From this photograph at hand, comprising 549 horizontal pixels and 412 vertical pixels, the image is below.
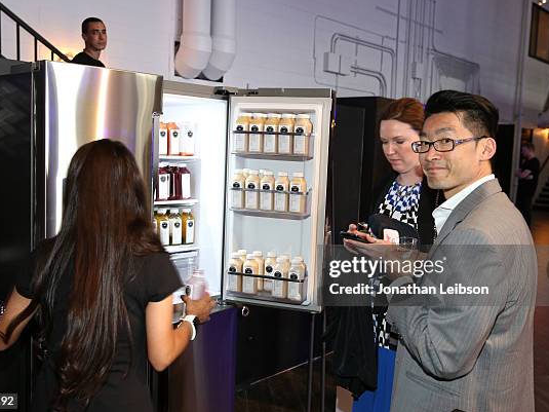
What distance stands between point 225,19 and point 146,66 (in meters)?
0.85

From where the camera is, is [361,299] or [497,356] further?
[361,299]

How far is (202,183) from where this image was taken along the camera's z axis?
317 cm

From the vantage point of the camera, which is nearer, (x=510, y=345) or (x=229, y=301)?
(x=510, y=345)

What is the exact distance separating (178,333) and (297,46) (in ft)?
18.8

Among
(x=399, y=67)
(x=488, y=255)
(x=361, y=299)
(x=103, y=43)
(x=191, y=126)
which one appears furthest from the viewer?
(x=399, y=67)

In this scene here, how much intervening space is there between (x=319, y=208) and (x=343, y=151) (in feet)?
3.96

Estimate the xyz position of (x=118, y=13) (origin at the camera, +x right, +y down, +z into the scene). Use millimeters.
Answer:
(-1376, -1693, 5096)

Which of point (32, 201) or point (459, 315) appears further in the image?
point (32, 201)

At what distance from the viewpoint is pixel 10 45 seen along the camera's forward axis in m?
4.40

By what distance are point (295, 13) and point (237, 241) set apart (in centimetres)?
435

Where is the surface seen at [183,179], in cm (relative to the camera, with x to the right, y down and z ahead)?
(-49, -14, 311)

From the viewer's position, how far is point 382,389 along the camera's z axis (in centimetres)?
247

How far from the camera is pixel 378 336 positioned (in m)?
2.46

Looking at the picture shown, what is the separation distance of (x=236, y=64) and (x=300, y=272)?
3686mm

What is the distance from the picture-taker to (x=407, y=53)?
8.82m

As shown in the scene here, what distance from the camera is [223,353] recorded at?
2972 millimetres

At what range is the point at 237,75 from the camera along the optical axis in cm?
618

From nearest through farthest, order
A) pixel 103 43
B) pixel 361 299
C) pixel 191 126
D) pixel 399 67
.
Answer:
pixel 361 299
pixel 191 126
pixel 103 43
pixel 399 67

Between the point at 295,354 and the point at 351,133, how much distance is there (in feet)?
5.42

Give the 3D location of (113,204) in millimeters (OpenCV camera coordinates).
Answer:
(-389, -2, 1396)

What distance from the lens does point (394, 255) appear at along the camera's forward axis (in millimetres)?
1882

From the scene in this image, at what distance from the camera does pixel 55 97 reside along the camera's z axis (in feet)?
6.90
